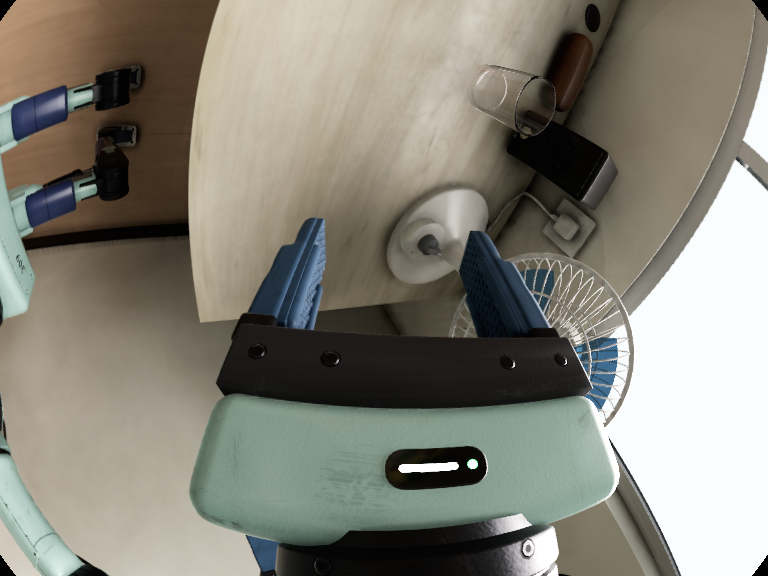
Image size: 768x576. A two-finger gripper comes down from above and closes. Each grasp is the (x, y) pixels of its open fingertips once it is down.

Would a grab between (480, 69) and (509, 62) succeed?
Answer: No

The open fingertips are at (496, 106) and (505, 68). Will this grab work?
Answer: No

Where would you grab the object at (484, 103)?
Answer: [[493, 123], [521, 63]]

